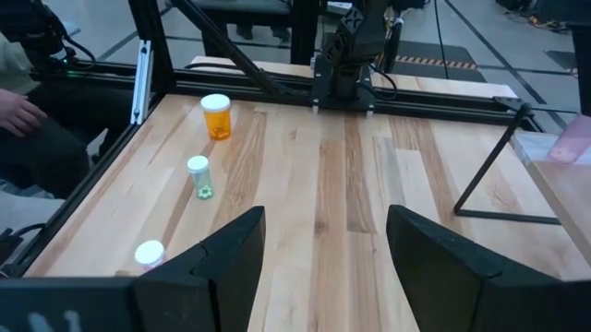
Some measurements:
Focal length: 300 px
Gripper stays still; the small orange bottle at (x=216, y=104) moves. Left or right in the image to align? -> right
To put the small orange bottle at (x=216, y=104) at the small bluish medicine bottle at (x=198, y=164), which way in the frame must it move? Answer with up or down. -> down
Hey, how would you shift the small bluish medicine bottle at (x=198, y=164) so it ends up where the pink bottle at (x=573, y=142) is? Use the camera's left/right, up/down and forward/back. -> right by 37.9 cm, up by 1.9 cm, back by 11.9 cm
